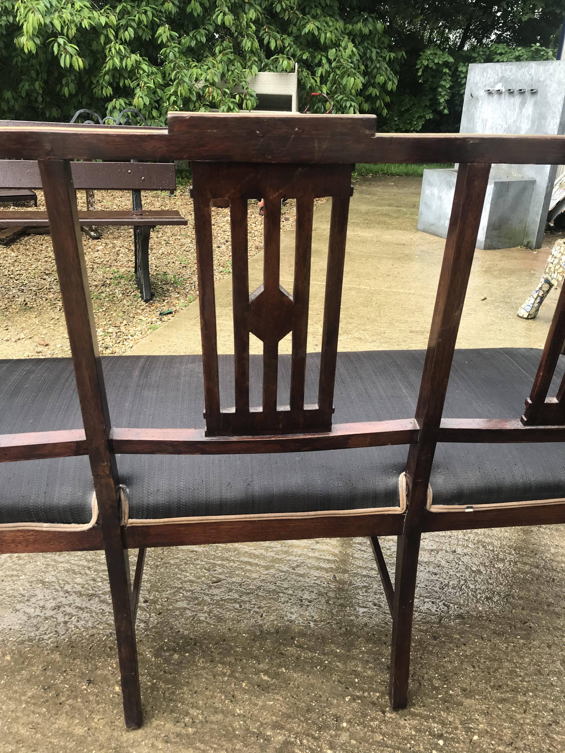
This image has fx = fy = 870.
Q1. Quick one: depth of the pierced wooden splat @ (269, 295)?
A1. 1.27 meters

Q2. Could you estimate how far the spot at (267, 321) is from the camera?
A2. 1.29 meters

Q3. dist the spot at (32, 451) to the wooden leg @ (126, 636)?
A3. 0.40 meters

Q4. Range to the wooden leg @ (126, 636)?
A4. 1.51 meters

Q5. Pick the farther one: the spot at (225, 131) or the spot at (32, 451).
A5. The spot at (32, 451)

